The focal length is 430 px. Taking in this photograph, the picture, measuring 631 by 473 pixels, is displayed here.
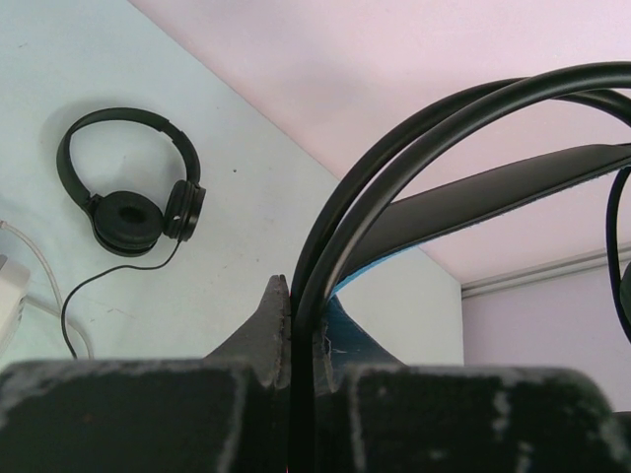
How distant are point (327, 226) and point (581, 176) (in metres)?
0.07

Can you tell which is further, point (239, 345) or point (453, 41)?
point (453, 41)

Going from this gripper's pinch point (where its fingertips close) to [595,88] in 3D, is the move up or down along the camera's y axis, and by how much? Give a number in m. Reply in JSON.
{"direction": "up", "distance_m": 0.055}

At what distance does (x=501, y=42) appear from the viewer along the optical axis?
551 mm

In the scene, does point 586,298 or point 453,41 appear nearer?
point 453,41

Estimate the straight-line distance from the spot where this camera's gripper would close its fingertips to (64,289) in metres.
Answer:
0.35

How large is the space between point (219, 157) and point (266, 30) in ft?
0.61

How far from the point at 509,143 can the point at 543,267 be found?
389mm

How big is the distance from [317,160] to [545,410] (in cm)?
75.4

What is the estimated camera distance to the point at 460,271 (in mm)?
1005

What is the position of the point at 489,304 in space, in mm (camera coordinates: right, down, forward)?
(417, 162, 1017)

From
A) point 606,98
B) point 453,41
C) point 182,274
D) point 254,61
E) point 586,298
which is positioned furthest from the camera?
point 586,298

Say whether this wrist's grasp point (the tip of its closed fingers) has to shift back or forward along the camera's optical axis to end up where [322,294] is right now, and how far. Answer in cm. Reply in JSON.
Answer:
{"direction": "back", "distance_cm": 4.8}

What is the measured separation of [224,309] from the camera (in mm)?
529

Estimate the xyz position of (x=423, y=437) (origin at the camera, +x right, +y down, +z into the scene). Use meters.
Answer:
(0.008, 0.015, 0.031)

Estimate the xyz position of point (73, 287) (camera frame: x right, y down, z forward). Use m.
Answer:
(-0.238, 0.050, 0.411)

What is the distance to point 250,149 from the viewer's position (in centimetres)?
65.5

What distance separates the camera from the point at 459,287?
1035 millimetres

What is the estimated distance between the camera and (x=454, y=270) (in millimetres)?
1004

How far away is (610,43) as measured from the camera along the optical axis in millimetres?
532

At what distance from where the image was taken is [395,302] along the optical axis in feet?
2.67

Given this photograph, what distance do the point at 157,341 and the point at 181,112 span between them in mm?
309

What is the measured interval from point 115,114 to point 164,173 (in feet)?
0.28

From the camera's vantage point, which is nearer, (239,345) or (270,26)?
(239,345)

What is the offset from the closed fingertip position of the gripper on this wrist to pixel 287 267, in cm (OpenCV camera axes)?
(-3.8, 2.8, 48.3)

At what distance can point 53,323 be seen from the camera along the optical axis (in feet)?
1.27

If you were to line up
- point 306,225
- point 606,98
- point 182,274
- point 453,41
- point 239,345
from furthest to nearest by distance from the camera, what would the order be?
point 306,225 > point 453,41 > point 182,274 > point 606,98 > point 239,345
